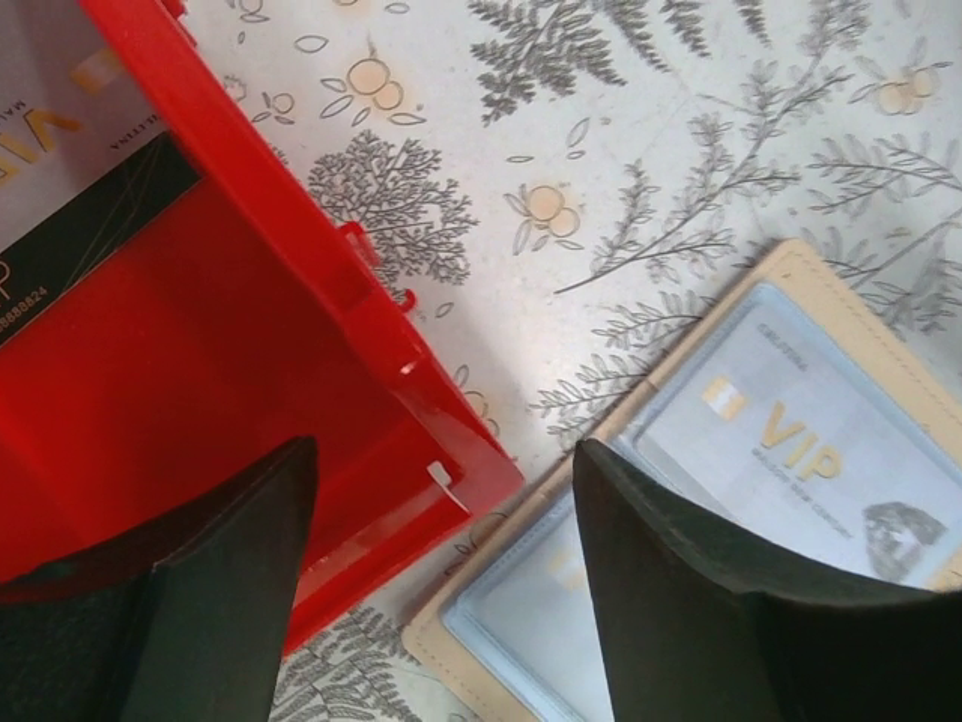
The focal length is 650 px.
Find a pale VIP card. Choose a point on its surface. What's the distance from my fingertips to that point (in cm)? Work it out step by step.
Where the fingertips would meet: pixel (446, 449), depth ≈ 14.9 cm
Pale VIP card: pixel (773, 429), depth ≈ 18.0 cm
Forward = object depth − fingertip depth = 18.0 − 14.9 = 3.1 cm
Right of the fingertips ≈ 9.1 cm
Down from the fingertips ≈ -0.2 cm
Straight-line distance = √(forward² + right² + down²) = √(3.1² + 9.1² + (-0.2)²) = 9.6 cm
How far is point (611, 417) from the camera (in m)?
0.184
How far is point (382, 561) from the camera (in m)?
0.154
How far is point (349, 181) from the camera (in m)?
0.180
